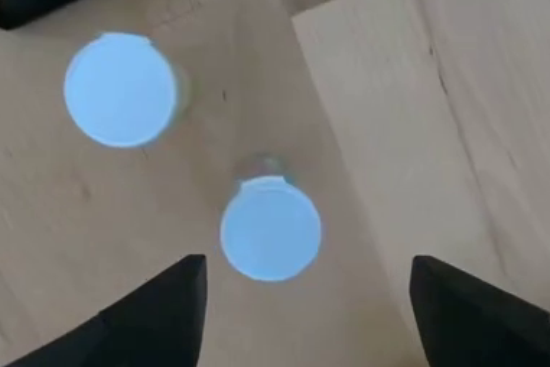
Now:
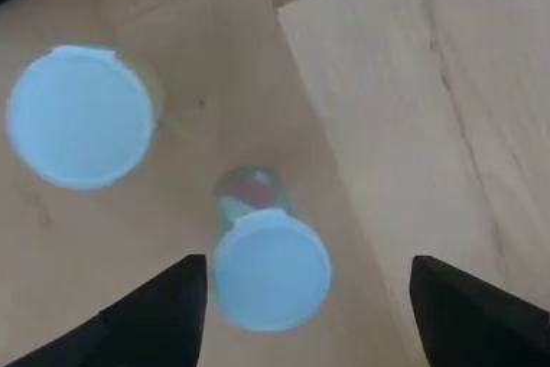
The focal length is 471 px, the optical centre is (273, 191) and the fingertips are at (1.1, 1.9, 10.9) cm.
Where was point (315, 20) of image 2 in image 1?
[324, 28]
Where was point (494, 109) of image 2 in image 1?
[489, 111]
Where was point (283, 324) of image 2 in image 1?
[283, 276]
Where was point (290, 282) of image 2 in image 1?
[288, 239]
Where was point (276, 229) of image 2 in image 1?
[276, 192]
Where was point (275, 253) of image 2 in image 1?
[274, 214]
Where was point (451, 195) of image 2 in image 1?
[448, 192]
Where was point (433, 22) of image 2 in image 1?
[431, 30]
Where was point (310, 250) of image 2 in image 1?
[306, 213]
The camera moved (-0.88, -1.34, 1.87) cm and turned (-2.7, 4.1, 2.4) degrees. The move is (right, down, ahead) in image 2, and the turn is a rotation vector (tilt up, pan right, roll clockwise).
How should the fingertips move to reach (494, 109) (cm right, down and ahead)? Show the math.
In image 1: (489, 111)
Lens distortion: small
Without the rotation = (489, 111) rotated by (2.7, -4.1, -2.4) degrees = (447, 83)
Shift in x = 447 - 494 = -47 px
Pixels from centre = 447 - 273 = 174 px
Depth = (focal length · move right - pixels from centre · move ahead) / shift = (471 · (-0.88) - 174 · 1.87) / (-47) = (-414.48 - 325.38) / (-47) = -739.86 / (-47) = 15.7 cm
Right of the camera = (x - centre x) · depth / focal length = (494 - 273) · 15.7 / 471 = 7.4 cm
Down from the camera = (y - centre y) · depth / focal length = (109 - 191) · 15.7 / 471 = -2.7 cm
From the fingertips = (right, down, depth) - fingertips = (7.4, -2.7, 15.7) - (1.1, 1.9, 10.9) = (6.3, -4.6, 4.8) cm
Between the fingers? no
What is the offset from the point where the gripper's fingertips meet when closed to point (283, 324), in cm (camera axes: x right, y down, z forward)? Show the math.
In image 1: (283, 276)
Lens distortion: small
Without the rotation = (283, 276) rotated by (2.7, -4.1, -2.4) degrees = (252, 254)
Shift in y = 254 - 324 = -70 px
Pixels from centre = 254 - 191 = 63 px
Depth = (focal length · move down - pixels from centre · move ahead) / shift = (471 · (-1.34) - 63 · 1.87) / (-70) = (-631.14 - 117.81) / (-70) = -748.95 / (-70) = 10.7 cm
Right of the camera = (x - centre x) · depth / focal length = (283 - 273) · 10.7 / 471 = 0.2 cm
Down from the camera = (y - centre y) · depth / focal length = (324 - 191) · 10.7 / 471 = 3.0 cm
From the fingertips = (right, down, depth) - fingertips = (0.2, 3.0, 10.7) - (1.1, 1.9, 10.9) = (-0.9, 1.1, -0.2) cm
Between the fingers? maybe
